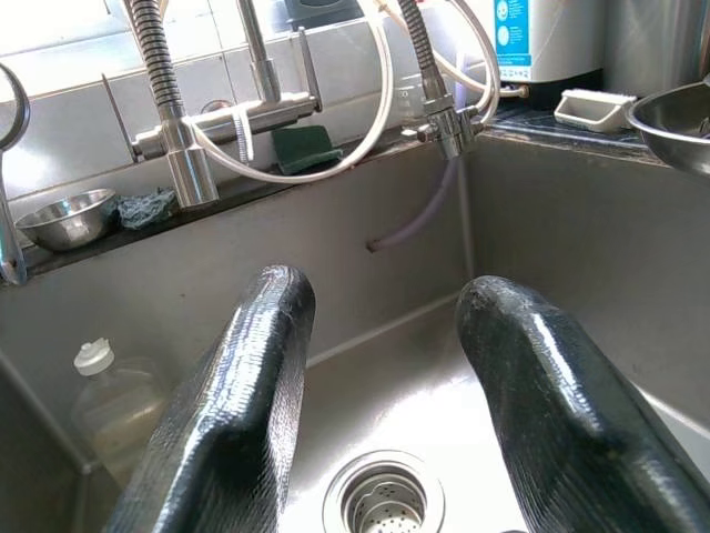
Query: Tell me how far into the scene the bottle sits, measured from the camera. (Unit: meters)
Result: 0.392 meters.
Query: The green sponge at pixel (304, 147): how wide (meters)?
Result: 0.062 meters.
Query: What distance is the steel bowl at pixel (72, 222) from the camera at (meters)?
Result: 0.389 meters.
